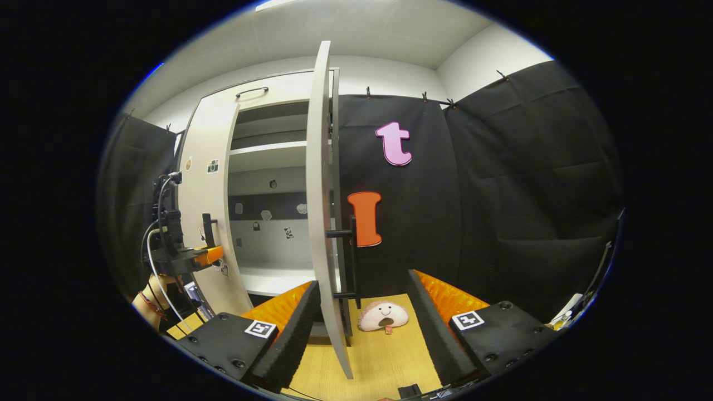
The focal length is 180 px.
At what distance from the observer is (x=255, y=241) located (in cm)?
48.6

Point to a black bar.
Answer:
(353, 257)

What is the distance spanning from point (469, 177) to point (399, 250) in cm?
43.4

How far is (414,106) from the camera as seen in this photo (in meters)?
0.58

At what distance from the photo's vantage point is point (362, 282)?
0.54m

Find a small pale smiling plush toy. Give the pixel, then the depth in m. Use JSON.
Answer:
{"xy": [383, 316], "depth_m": 0.312}

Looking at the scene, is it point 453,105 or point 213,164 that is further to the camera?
point 453,105

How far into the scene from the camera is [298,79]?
0.28 m

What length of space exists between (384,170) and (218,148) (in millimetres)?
452

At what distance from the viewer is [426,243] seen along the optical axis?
23.44 inches

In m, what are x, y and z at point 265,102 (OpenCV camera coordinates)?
(-0.188, -0.238, 0.269)

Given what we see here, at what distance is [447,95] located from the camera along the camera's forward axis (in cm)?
84.3

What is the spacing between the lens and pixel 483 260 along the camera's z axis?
1.858ft

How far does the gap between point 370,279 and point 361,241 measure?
0.16m

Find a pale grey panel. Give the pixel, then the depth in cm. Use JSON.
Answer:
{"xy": [322, 195], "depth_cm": 12.2}

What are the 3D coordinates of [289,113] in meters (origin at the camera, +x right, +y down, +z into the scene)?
(-0.162, -0.244, 0.347)

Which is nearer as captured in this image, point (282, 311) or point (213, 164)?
point (282, 311)

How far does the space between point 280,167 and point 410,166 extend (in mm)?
414

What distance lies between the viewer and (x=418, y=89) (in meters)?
0.81

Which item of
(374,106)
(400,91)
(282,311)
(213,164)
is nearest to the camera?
(282,311)
